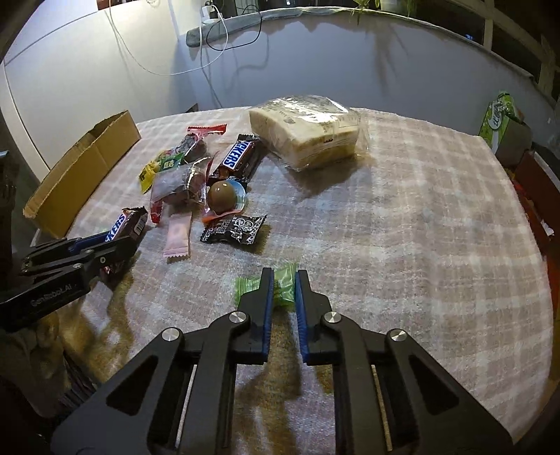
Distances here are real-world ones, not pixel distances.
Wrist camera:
Prompt: Give an estimate of the distance between the spot at pixel (377, 266) and the spot at pixel (267, 181). Answer in a sentence.
Response: The spot at pixel (267, 181) lies at a distance from the spot at pixel (377, 266) of about 12.2 cm.

Prompt: I need to know which is nearer the camera, the spot at pixel (377, 266) or the spot at pixel (192, 140). Answer in a sentence.
Response: In the depth comparison of the spot at pixel (377, 266) and the spot at pixel (192, 140), the closer one is the spot at pixel (377, 266).

Prompt: Let me know the depth of the spot at pixel (243, 85). Answer in a sentence.
Response: From the viewpoint of this photo, the spot at pixel (243, 85) is 66.9 cm away.

Prompt: How far is the spot at pixel (224, 317) from me, looking through this camera? Answer in a sentence.
Response: Measured from the camera, the spot at pixel (224, 317) is 7.3 cm away.

Prompt: Which is farther from the spot the photo was taken from, the spot at pixel (142, 130) or the spot at pixel (267, 181)? Answer in a sentence.
Response: Of the two, the spot at pixel (142, 130) and the spot at pixel (267, 181), the farther is the spot at pixel (142, 130).

